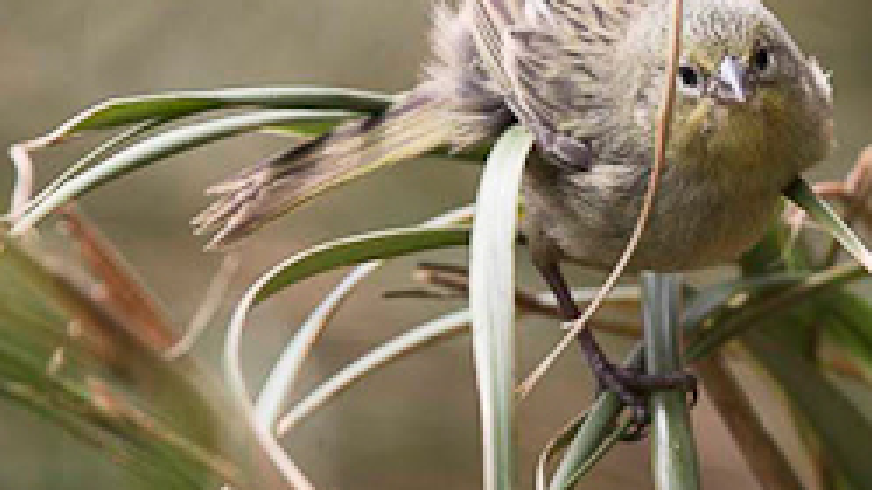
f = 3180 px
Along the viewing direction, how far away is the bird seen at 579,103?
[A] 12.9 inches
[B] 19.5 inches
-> B
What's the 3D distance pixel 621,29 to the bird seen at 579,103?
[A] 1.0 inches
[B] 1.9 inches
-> A
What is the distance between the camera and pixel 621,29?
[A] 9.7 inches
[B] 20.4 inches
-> B
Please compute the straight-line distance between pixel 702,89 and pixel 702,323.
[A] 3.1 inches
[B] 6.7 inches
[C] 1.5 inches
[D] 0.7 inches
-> C
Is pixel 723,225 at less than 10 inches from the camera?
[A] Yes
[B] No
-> B
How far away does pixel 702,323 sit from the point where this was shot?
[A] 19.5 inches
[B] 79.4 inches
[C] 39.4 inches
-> A
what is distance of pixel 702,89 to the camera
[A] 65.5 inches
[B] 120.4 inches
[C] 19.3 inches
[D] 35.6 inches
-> C
